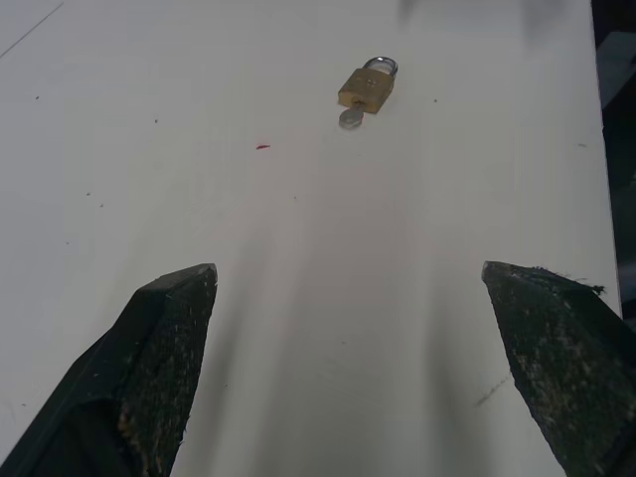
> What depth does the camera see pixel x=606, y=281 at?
148 millimeters
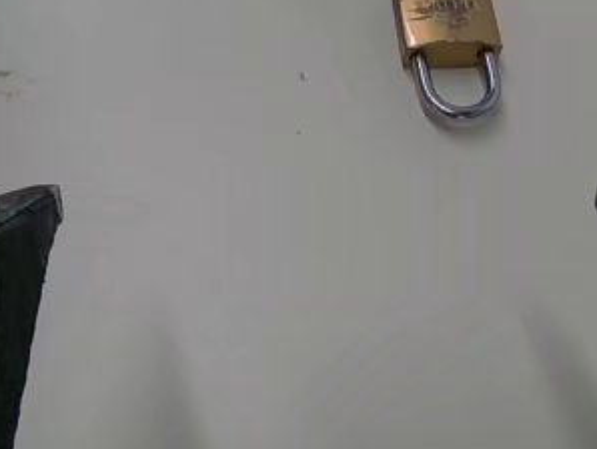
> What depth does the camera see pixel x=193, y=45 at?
200 millimeters
